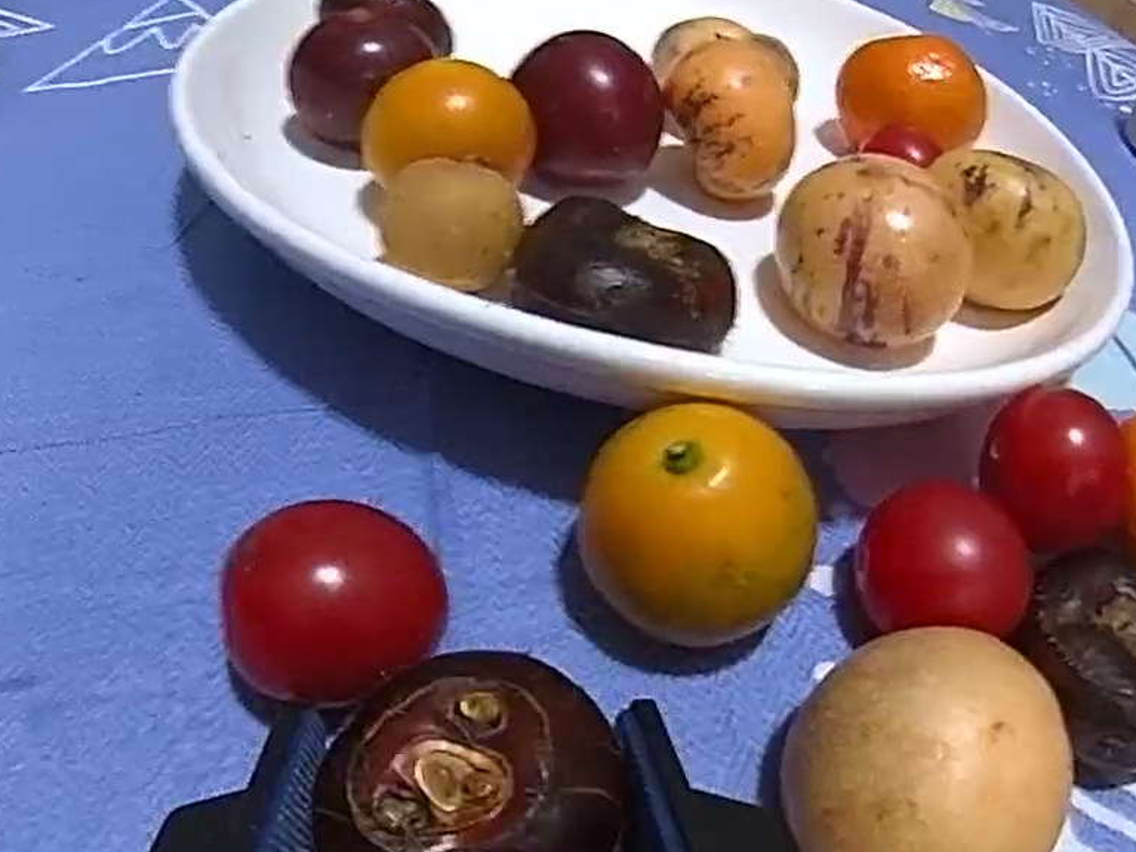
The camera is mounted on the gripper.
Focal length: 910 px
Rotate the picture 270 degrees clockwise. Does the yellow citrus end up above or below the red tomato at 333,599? Above
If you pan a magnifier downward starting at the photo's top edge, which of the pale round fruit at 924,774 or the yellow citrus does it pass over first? The yellow citrus
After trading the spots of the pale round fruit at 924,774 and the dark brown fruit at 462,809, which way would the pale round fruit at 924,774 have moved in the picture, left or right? Left
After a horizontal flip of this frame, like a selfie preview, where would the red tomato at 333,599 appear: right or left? Right
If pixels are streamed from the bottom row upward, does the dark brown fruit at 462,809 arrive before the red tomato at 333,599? Yes
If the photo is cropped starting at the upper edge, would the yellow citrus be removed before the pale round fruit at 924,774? Yes
